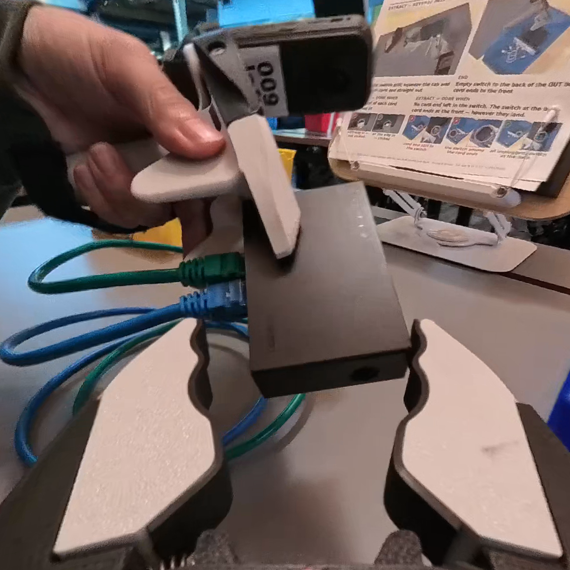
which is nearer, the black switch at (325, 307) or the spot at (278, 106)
The black switch at (325, 307), by the look of it.
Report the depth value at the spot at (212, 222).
I'd say 19.9 cm.
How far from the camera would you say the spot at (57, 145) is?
Around 20.3 cm.
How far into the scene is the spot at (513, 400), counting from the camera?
Depth: 8.1 cm.
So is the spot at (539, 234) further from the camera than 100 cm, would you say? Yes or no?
yes
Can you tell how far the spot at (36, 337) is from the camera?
It's roughly 32.4 cm from the lens.
